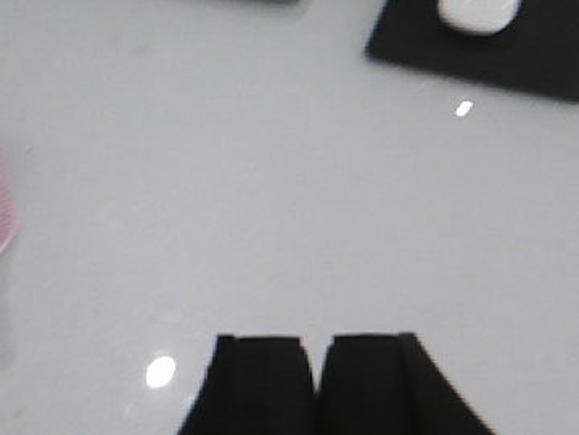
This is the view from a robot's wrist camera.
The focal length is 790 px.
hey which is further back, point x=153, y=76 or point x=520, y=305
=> Point x=153, y=76
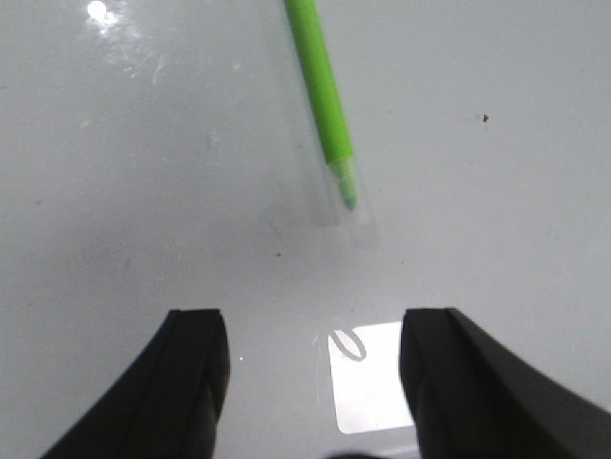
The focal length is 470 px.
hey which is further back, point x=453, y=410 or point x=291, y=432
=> Point x=291, y=432
